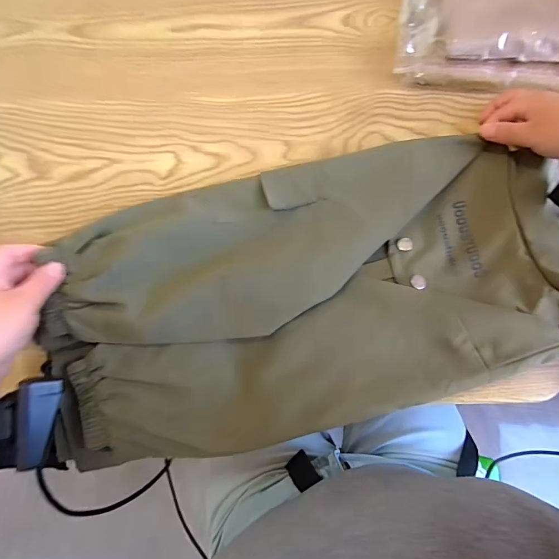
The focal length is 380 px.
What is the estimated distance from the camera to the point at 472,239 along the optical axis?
1.218 feet

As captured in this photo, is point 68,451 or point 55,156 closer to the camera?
point 68,451

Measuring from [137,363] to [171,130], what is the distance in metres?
0.28

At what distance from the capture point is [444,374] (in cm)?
33.0

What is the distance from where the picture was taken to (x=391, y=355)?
341mm

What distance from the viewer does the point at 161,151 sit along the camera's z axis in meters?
0.46

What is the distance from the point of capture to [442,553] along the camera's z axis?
0.20 meters

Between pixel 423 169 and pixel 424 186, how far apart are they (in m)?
0.02

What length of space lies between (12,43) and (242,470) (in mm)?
646

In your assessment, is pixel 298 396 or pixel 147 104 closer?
pixel 298 396

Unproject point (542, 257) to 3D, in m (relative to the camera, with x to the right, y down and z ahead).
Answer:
(0.256, -0.021, 0.345)

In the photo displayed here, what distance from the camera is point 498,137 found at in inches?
14.99

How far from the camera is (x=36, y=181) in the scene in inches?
18.37

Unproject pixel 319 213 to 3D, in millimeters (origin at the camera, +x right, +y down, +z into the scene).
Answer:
(42, -66, 381)

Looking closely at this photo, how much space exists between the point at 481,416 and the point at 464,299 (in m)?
0.86

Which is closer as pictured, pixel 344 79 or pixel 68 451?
pixel 68 451

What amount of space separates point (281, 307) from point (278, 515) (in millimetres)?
172

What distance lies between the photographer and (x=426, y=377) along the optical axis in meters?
0.33

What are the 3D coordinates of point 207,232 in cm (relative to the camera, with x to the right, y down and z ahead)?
(-6.9, -4.5, 38.0)

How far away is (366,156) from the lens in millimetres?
381

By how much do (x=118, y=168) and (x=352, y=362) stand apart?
34.4cm

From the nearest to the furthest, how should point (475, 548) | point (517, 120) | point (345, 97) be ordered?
point (475, 548)
point (517, 120)
point (345, 97)

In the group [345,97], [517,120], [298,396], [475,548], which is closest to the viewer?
[475,548]
